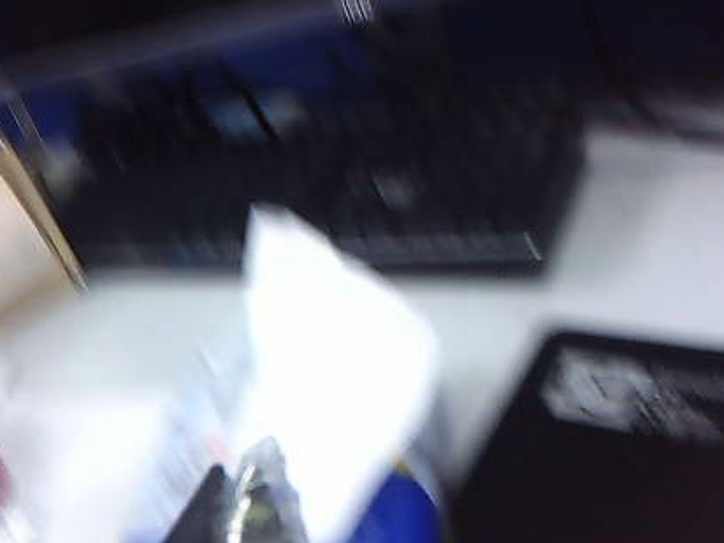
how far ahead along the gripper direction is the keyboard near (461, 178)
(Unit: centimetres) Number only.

32

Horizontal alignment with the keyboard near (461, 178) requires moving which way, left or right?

right

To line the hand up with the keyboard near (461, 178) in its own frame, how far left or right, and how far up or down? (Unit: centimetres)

9 right and 16 down

